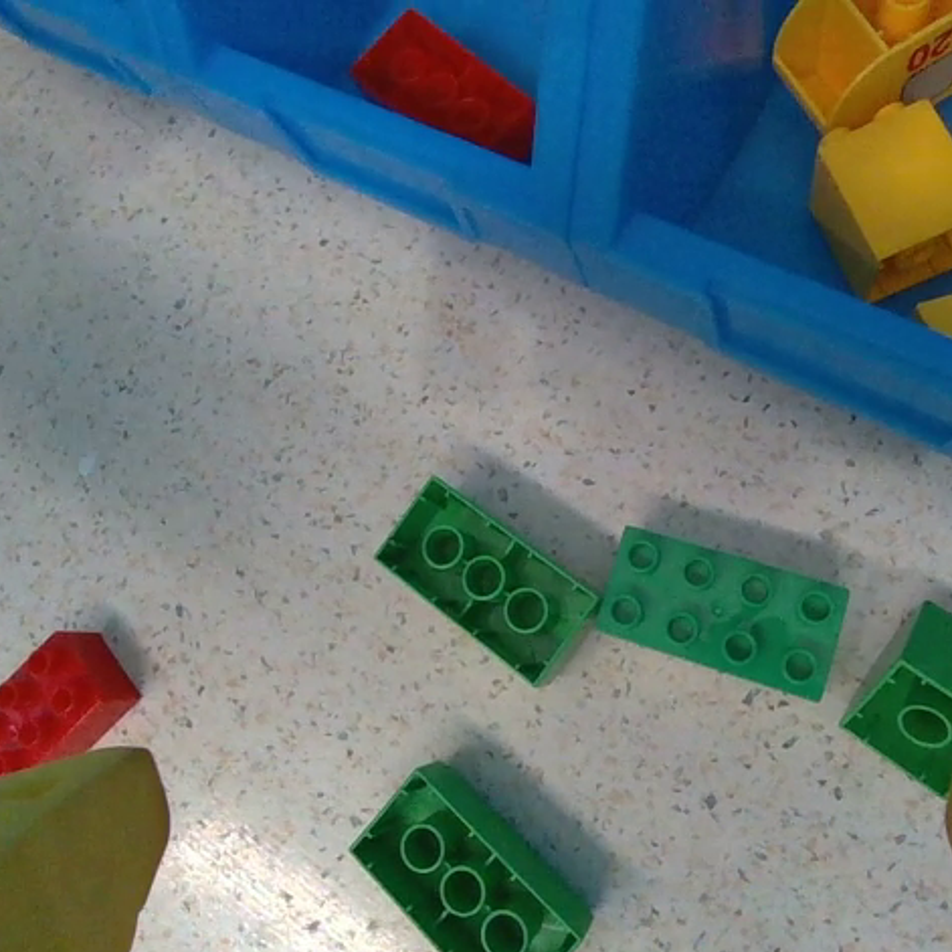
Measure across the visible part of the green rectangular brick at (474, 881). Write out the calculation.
Actual size: about 3.5 cm
Opposite edges: (424, 932), (519, 838)
Size in the image = sqrt((519 - 424)^2 + (932 - 838)^2) = 134 px
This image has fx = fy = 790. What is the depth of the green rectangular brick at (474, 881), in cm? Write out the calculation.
Depth = focal length * actual size / size in the image = 790 * 3.5 / 134 = 20.6 cm
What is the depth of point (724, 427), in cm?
24.6
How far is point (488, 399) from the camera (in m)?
0.266
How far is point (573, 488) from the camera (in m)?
0.254
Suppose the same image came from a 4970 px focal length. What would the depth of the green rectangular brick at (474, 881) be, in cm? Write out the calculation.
Depth = focal length * actual size / size in the image = 4970 * 3.5 / 134 = 129.8 cm
